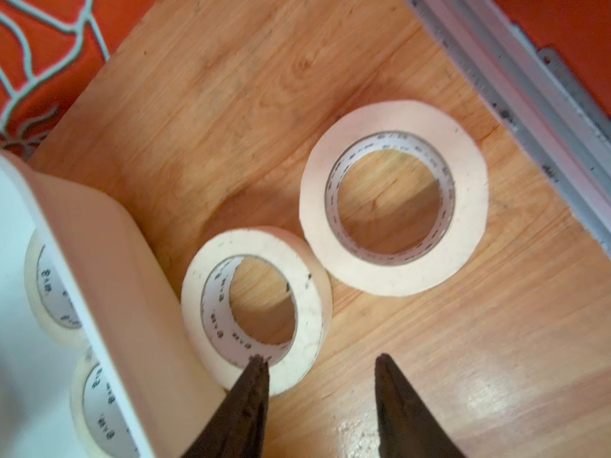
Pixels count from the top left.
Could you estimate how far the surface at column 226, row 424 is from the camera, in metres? The surface at column 226, row 424 sits about 0.066 m away.
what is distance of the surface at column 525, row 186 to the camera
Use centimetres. Its depth is about 16.8 cm.
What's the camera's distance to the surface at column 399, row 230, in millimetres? Roughly 194 mm.
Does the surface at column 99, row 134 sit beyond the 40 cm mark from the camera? nope
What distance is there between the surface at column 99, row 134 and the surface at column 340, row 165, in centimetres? ~26.9 cm
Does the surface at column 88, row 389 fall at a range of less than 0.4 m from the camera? yep
